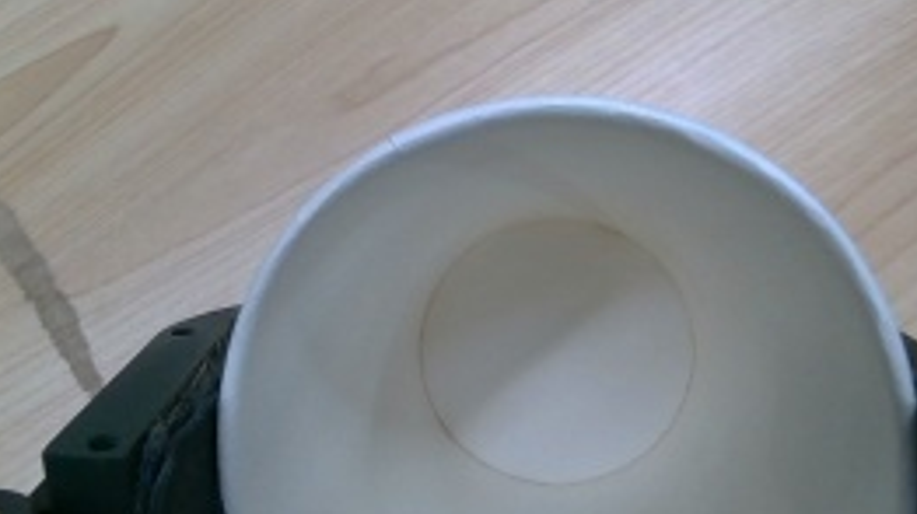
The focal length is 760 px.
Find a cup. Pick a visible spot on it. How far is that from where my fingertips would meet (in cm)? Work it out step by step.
Where the fingertips would meet: pixel (509, 397), depth ≈ 11.4 cm
Cup: pixel (561, 452), depth ≈ 11.9 cm
Forward = object depth − fingertip depth = 11.9 − 11.4 = 0.5 cm
Right of the fingertips ≈ 0.9 cm
Down from the fingertips ≈ 0.9 cm
Total distance = √(forward² + right² + down²) = √(0.5² + 0.9² + 0.9²) = 1.4 cm
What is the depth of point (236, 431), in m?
0.082
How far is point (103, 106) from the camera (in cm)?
19.6
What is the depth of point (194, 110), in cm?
19.5
